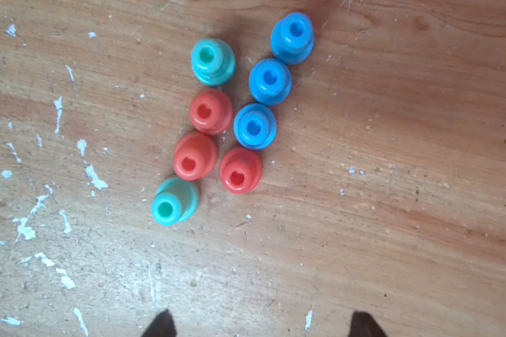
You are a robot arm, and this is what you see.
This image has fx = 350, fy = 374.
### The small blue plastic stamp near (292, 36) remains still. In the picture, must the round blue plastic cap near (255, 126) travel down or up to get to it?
Up.

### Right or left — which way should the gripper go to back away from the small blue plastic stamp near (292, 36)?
Left.

